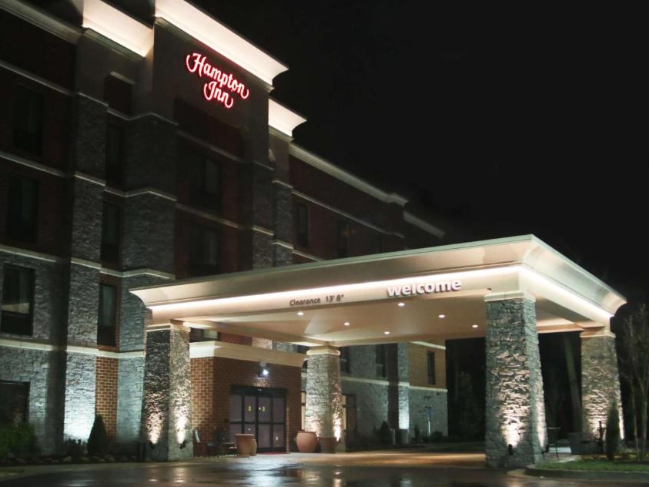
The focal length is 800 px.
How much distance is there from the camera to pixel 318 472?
832 inches

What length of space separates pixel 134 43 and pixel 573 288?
2043 cm

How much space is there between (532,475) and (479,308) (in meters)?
8.33

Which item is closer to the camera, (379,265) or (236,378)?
(379,265)

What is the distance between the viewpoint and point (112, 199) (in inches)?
1310

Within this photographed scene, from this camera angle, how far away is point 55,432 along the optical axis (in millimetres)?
29264

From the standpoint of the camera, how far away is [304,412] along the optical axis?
40.5 m

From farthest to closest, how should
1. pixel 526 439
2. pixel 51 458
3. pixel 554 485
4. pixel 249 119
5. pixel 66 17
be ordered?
1. pixel 249 119
2. pixel 66 17
3. pixel 51 458
4. pixel 526 439
5. pixel 554 485

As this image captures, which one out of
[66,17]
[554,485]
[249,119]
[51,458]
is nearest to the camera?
[554,485]

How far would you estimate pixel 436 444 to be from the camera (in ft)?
162

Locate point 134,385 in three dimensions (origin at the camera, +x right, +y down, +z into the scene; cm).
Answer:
(-758, 566, 3192)

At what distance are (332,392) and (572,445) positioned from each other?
10.5 metres

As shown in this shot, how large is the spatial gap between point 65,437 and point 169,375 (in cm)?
474

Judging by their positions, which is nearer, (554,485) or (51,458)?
(554,485)

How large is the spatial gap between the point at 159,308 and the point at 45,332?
4.52m

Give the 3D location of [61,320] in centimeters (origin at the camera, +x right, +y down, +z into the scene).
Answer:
(-993, 293, 3018)

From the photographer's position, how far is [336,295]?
25.1 m

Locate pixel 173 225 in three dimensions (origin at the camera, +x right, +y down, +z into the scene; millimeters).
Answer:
(-6403, -768, 33980)

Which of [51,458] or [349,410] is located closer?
[51,458]

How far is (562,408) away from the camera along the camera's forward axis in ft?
216

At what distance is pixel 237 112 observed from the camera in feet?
128

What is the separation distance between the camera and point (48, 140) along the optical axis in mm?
30480

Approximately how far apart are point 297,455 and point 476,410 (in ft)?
93.0
